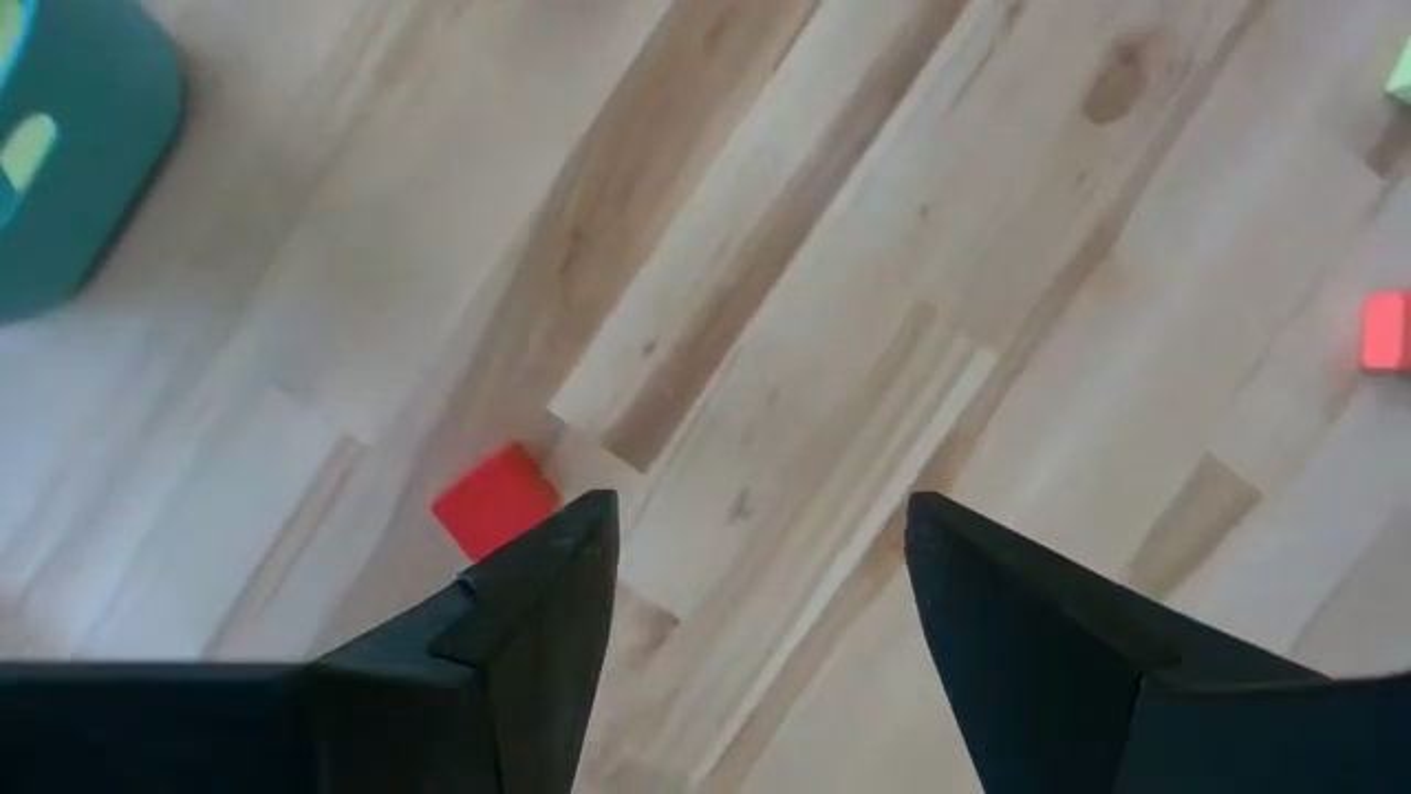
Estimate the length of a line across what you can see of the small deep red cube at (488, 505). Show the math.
True size ≈ 4.0 cm
Opposite edges: (450, 533), (544, 466)
Size in pixels = √((544 − 450)² + (533 − 466)²) = 115 px
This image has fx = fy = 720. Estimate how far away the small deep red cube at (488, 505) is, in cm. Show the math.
Depth = focal length × true size / size in pixels = 720 × 4.0 / 115 = 25.0 cm
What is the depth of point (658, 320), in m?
0.259
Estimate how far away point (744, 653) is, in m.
0.274
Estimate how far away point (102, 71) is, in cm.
19.4
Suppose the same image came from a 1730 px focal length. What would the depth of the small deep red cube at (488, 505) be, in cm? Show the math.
Depth = focal length × true size / size in pixels = 1730 × 4.0 / 115 = 60.2 cm
